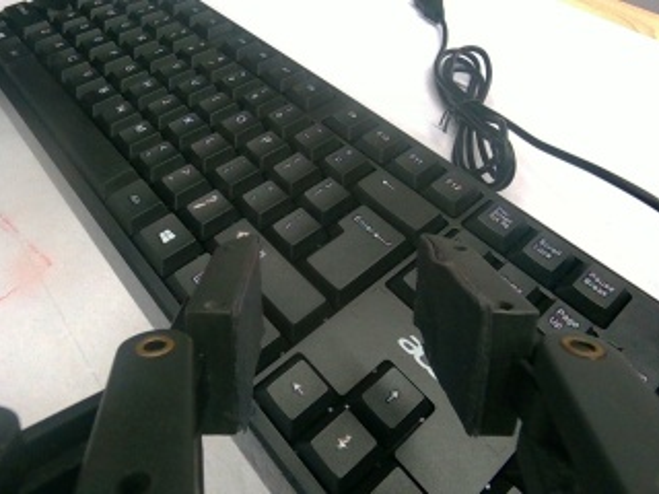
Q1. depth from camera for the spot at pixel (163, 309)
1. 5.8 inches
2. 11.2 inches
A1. 1.

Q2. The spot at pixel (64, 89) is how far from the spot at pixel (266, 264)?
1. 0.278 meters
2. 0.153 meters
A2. 2.

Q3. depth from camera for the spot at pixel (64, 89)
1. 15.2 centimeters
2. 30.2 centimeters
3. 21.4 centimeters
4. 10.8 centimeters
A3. 3.

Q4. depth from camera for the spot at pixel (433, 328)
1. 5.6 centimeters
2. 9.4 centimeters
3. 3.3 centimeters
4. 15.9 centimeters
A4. 2.

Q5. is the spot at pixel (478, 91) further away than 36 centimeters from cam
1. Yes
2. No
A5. 2.

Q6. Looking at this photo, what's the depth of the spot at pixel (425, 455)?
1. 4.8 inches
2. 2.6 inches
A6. 1.

